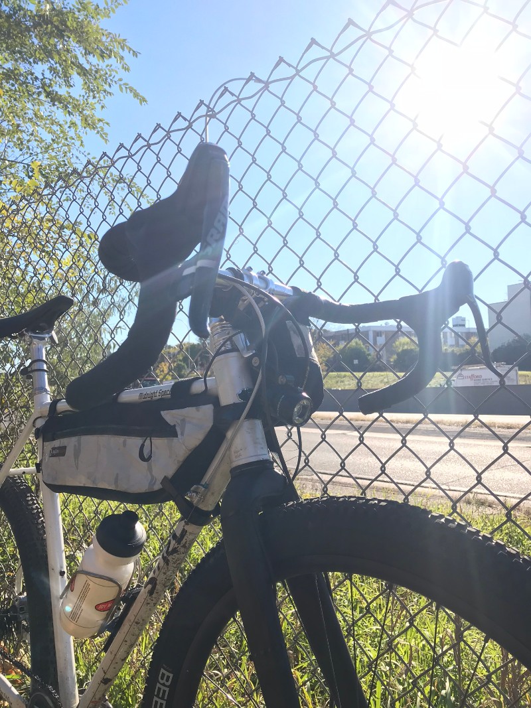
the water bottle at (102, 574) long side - 0.213 meters
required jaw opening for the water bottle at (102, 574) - 0.078 meters
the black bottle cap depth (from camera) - 0.971 meters
